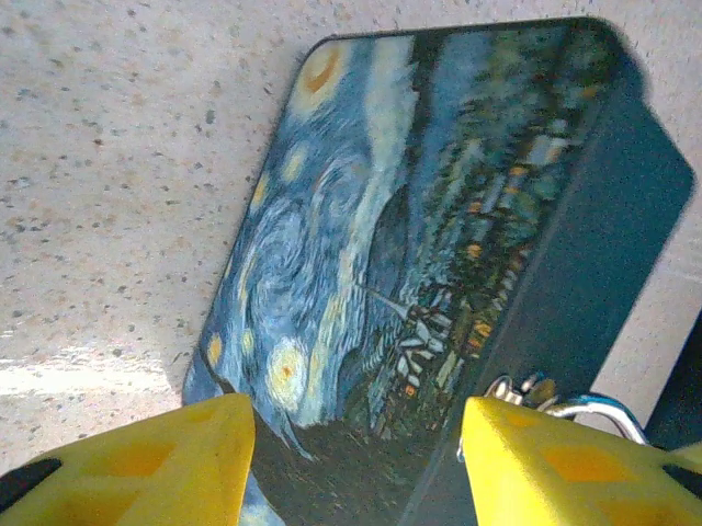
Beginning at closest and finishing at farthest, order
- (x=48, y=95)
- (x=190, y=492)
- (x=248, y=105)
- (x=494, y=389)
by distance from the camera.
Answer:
(x=190, y=492) < (x=494, y=389) < (x=48, y=95) < (x=248, y=105)

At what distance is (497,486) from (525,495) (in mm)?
12

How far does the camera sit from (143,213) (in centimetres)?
16.7

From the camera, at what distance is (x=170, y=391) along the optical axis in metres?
0.20

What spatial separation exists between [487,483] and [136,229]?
151 mm

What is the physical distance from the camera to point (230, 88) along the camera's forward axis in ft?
0.56

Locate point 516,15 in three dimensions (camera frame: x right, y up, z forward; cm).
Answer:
(9.3, 14.0, 23.9)

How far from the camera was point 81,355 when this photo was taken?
171 millimetres

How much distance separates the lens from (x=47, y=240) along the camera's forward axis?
152 millimetres

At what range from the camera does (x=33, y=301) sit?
0.16 m

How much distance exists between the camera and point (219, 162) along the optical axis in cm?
17.7

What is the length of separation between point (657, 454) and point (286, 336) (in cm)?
10.2

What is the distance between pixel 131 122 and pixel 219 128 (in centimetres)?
3.3

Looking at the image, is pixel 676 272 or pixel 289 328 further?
pixel 676 272

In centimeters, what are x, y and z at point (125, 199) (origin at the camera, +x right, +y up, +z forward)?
(-8.6, 2.4, 16.2)

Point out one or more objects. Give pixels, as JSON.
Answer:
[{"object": "lid", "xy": [362, 252]}]

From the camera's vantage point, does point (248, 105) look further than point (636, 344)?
No

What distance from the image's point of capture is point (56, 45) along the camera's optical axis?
13.7cm
